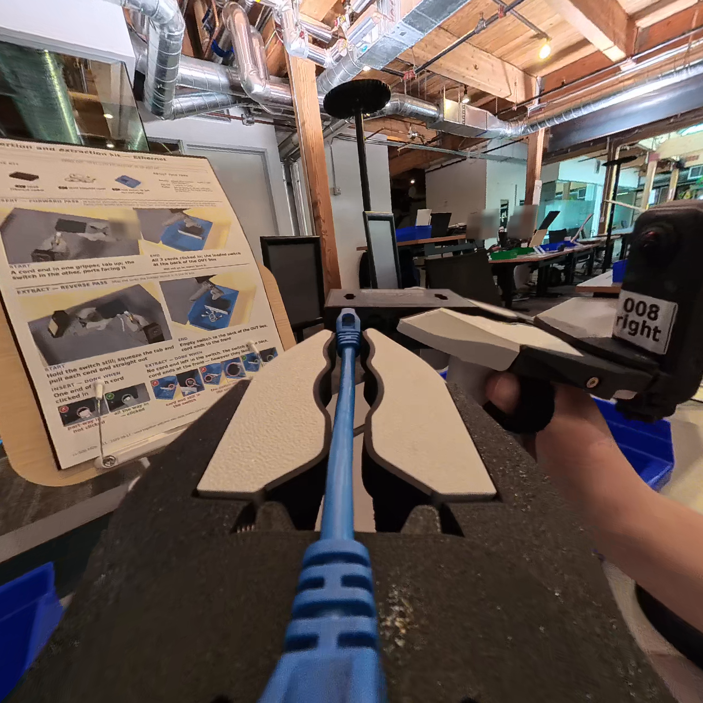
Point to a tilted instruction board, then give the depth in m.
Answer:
(125,297), 0.375 m

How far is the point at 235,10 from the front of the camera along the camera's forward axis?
244.7 cm

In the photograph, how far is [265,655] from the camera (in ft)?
0.130

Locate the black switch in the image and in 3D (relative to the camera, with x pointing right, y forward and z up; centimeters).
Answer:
(395, 298), at (2.6, 17.1, 3.1)

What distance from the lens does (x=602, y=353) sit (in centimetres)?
15.5

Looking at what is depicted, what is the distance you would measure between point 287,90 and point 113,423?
11.776 feet

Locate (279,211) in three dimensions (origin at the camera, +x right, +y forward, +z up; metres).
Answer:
(-1.005, 4.100, 1.947)

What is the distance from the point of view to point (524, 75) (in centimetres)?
484.9

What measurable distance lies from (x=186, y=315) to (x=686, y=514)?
505 mm

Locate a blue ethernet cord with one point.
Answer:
(342, 418)

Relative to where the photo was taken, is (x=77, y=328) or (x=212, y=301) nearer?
(x=77, y=328)

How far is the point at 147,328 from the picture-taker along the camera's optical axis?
0.381 m

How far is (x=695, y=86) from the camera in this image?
4.018 metres

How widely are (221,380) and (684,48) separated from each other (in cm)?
673.4

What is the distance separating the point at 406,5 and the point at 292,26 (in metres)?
0.864

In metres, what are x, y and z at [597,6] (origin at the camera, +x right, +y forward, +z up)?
(2.728, 3.277, 3.831)

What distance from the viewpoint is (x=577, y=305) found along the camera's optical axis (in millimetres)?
1472

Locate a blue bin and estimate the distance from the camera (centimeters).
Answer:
[639,445], 37.4 centimeters

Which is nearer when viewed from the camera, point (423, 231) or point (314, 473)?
point (314, 473)

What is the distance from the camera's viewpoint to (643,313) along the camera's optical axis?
173 millimetres

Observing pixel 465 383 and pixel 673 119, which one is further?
pixel 673 119
